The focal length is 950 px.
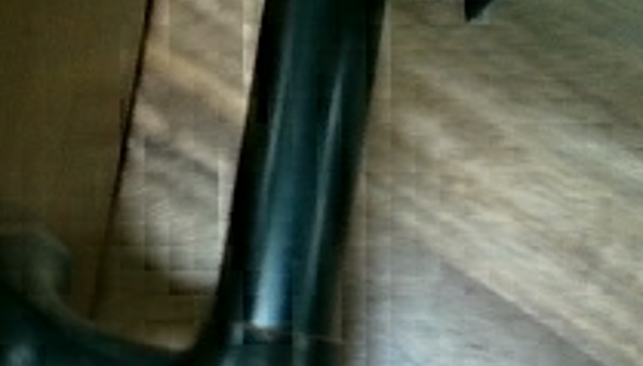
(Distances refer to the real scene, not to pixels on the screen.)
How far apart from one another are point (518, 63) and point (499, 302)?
2.19 inches

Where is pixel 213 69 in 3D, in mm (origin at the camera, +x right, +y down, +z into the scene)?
(-26, -27, 227)

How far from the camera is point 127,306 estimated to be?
0.728ft

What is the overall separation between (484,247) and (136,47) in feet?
0.308

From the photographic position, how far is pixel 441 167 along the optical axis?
0.729 feet

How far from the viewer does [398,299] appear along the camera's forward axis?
219mm

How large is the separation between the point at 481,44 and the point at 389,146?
32 mm

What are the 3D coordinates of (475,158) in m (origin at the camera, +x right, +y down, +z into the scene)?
(0.036, -0.006, 0.222)

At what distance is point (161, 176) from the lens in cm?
22.5

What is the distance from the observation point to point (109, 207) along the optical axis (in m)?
0.220

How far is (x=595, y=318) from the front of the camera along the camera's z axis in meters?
0.215

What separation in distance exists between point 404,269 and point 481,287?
0.018 meters

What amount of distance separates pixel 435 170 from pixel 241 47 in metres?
0.055

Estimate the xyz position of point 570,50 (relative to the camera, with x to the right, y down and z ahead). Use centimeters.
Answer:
(5.8, -3.1, 22.3)

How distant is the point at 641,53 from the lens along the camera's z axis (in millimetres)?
222

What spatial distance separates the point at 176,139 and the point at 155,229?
22mm

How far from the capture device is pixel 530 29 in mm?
225

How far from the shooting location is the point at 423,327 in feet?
0.716
